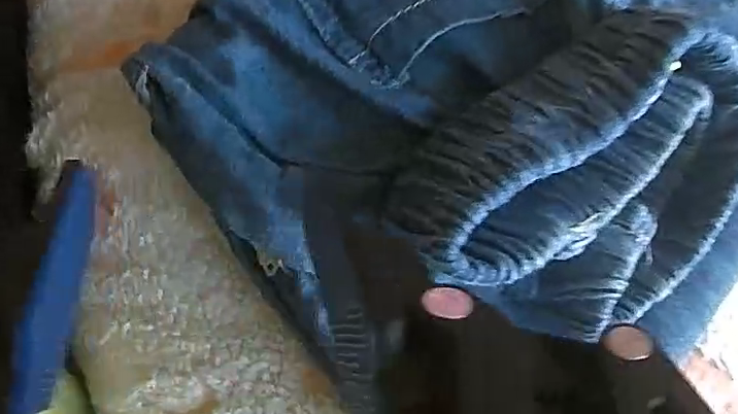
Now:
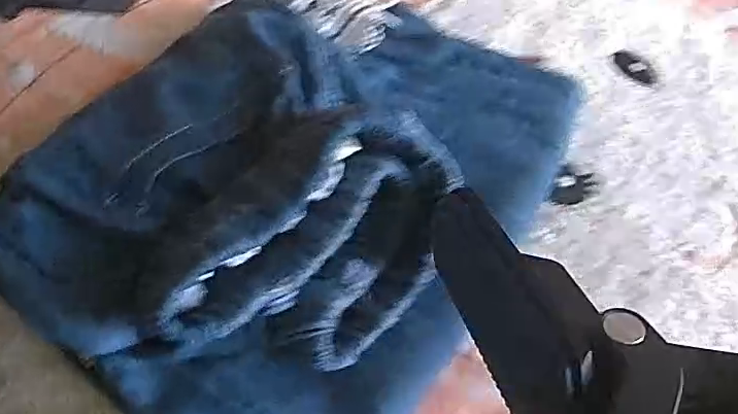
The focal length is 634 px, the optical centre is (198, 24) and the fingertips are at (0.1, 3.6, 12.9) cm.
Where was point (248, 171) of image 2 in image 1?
[546, 62]
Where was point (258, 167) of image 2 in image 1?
[558, 59]
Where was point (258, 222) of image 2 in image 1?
[575, 132]
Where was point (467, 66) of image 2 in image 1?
out of view
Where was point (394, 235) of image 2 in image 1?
[668, 188]
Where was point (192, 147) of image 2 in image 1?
[470, 14]
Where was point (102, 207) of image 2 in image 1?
[347, 67]
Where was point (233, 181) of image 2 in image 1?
[527, 71]
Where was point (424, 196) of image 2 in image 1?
[709, 147]
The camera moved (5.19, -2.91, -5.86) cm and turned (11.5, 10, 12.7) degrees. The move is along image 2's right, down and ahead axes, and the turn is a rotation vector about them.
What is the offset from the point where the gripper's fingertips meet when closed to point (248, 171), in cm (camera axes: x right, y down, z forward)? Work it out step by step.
In image 1: (546, 62)
Lens distortion: too large to triangulate
Depth by eye ≈ 21.6 cm
Right of the camera = (x - centre x) × depth / focal length = (248 - 198) × 21.6 / 634 = 1.7 cm
Down from the camera = (y - centre y) × depth / focal length = (171 - 24) × 21.6 / 634 = 5.0 cm
Offset = (right, down, depth) - fingertips = (1.7, 5.0, 21.6) - (0.1, 3.6, 12.9) = (1.6, 1.4, 8.7) cm
Between the fingers? no
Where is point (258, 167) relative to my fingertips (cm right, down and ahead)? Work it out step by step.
In image 1: (558, 59)
Lens distortion: too large to triangulate
Depth by eye ≈ 21.4 cm
Right of the camera = (x - centre x) × depth / focal length = (258 - 198) × 21.4 / 634 = 2.0 cm
Down from the camera = (y - centre y) × depth / focal length = (167 - 24) × 21.4 / 634 = 4.8 cm
Offset = (right, down, depth) - fingertips = (2.0, 4.8, 21.4) - (0.1, 3.6, 12.9) = (1.9, 1.2, 8.5) cm
Between the fingers? no
